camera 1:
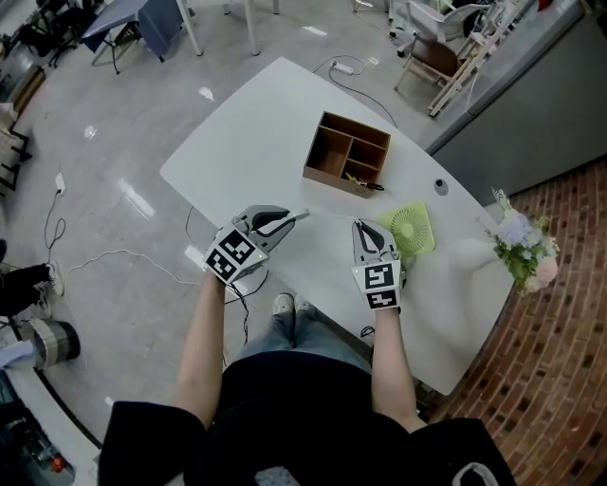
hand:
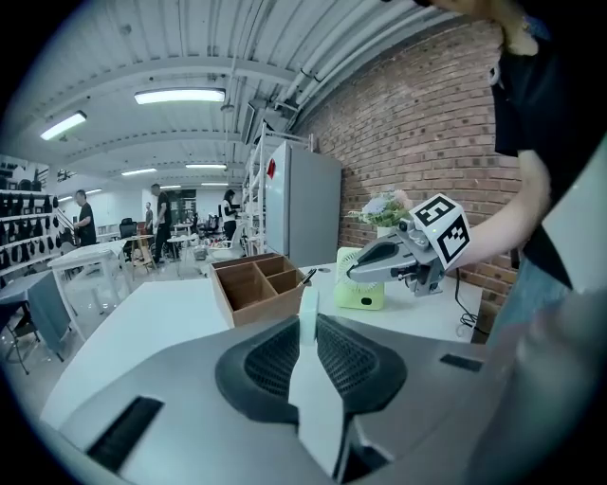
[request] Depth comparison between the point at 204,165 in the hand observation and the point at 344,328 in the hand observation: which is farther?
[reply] The point at 204,165 in the hand observation, I'd say.
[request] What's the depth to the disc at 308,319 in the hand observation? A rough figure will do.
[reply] The depth is 10 cm.
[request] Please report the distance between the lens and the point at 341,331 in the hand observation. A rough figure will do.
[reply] Around 8 cm.
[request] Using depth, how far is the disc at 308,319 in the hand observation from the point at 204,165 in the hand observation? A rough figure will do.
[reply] roughly 486 cm
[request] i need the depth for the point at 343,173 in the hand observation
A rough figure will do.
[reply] Roughly 126 cm.
